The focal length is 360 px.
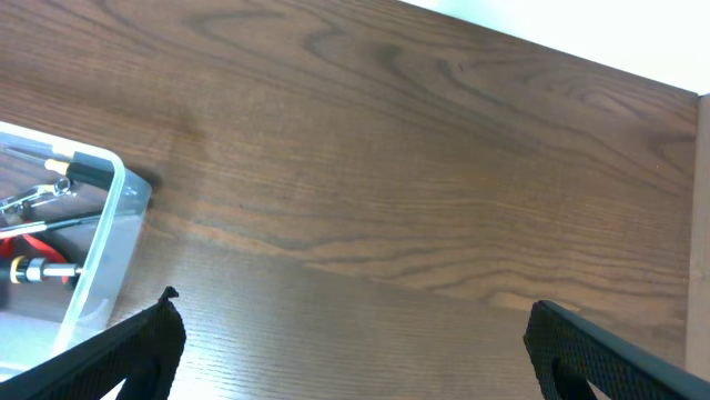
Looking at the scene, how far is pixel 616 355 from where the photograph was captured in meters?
0.067

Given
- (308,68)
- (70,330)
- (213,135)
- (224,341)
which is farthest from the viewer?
(308,68)

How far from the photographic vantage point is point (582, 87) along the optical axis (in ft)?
1.606

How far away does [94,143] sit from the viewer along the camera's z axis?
0.388 metres

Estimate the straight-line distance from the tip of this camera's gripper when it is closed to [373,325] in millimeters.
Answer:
330

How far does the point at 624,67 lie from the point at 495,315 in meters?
0.391

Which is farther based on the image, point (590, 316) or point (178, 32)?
point (590, 316)

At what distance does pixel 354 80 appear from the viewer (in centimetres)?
44.2

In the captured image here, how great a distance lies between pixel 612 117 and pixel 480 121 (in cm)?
19.7

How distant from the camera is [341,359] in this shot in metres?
0.395

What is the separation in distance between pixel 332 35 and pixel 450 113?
0.178 metres

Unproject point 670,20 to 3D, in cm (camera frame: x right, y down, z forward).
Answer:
(36.6, -20.4, 41.0)

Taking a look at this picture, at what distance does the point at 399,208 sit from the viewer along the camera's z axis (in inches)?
16.87

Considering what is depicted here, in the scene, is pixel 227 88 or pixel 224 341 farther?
pixel 227 88

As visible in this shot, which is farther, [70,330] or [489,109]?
[489,109]

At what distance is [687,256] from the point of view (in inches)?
18.82

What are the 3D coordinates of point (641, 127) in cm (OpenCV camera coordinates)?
(40.3, -9.9, 49.5)

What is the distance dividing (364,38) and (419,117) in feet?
0.399

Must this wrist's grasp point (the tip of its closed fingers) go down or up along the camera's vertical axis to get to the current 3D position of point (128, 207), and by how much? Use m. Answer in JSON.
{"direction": "up", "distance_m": 0.027}

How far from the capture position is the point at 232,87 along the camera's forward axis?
0.419 m

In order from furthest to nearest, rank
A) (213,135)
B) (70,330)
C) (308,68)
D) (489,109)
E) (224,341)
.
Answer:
(489,109)
(308,68)
(213,135)
(224,341)
(70,330)

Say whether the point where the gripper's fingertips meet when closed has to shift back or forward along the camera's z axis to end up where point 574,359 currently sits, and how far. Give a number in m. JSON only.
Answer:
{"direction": "back", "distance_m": 0.020}

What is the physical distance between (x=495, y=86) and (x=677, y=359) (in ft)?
1.373

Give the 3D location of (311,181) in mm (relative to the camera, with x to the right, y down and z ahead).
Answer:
(-47, -19, 417)

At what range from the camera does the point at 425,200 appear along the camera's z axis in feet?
1.425

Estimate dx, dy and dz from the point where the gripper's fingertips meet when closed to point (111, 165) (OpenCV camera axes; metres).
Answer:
(-0.213, -0.064, 0.222)

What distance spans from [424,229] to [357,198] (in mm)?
88
